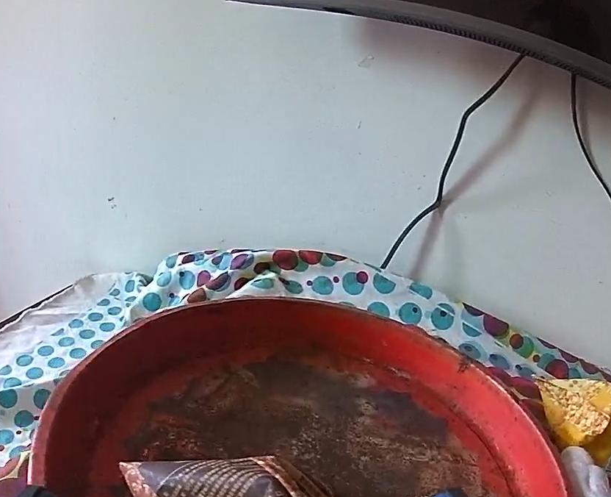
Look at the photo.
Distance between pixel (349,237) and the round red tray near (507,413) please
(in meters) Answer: About 0.312 m, straight-line.
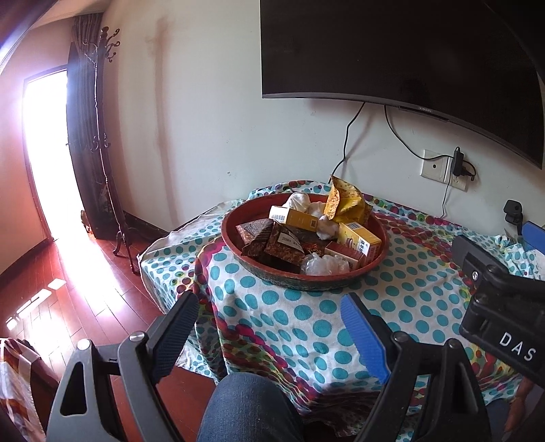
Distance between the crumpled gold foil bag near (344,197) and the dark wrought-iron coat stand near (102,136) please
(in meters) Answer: About 1.346 m, straight-line.
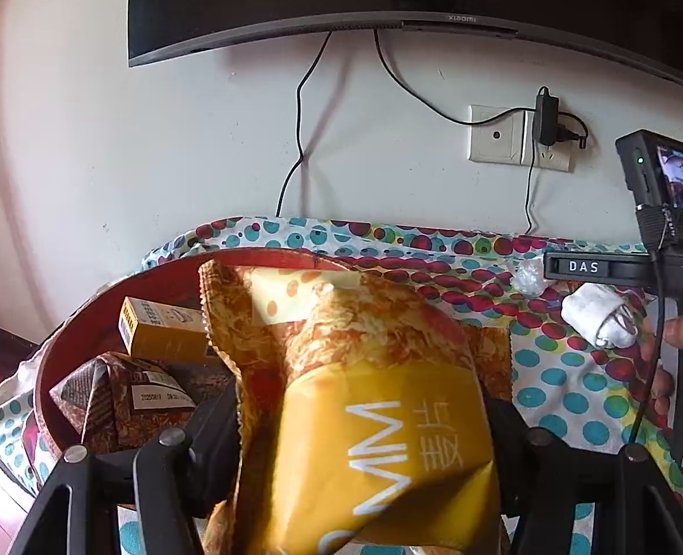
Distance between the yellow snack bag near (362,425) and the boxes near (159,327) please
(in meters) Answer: About 0.223 m, straight-line.
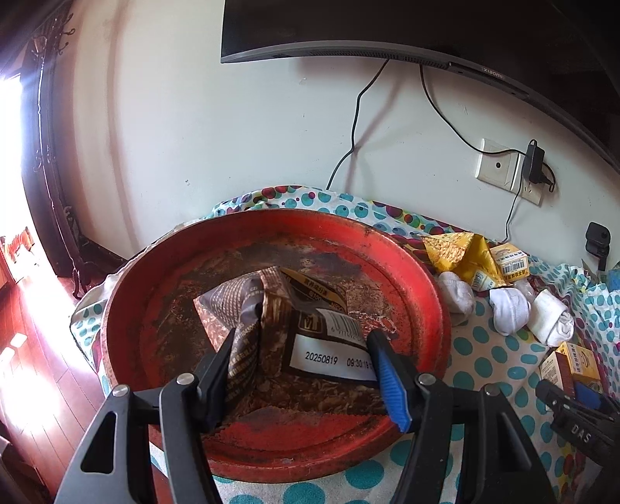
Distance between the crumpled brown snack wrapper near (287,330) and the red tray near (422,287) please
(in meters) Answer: About 0.183 m, straight-line.
